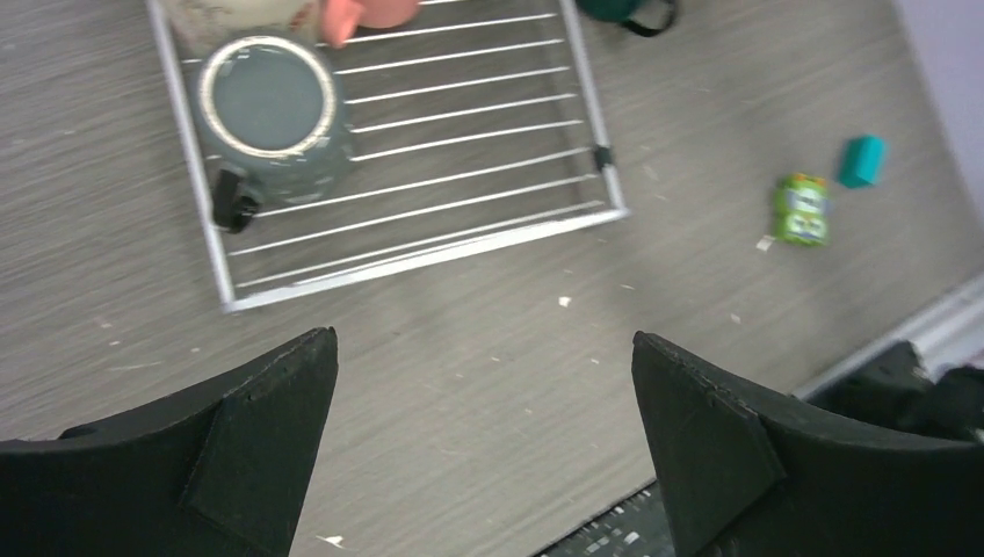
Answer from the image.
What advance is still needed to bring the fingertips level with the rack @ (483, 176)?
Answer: Around 27.8 centimetres
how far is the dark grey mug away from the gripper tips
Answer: Around 22.0 centimetres
